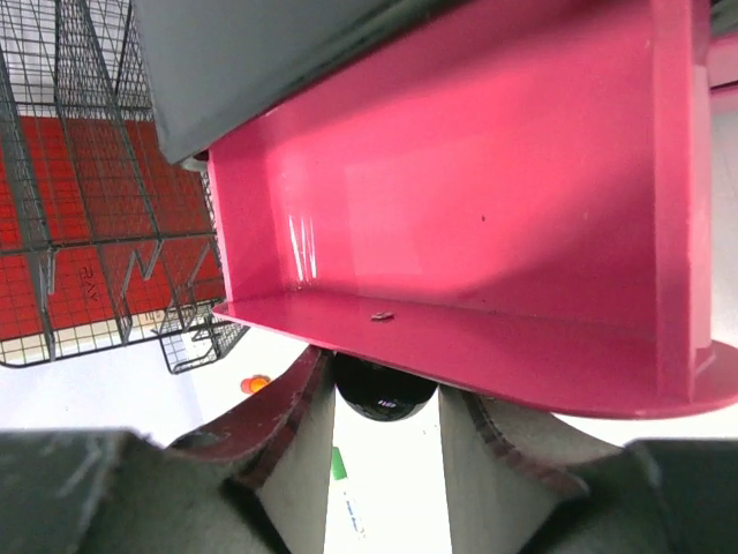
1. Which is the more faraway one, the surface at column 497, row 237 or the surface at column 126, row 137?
the surface at column 126, row 137
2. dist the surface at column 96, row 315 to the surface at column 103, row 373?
34.4 centimeters
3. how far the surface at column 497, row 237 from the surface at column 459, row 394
5.5 centimeters
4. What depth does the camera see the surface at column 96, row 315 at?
55.9 centimeters
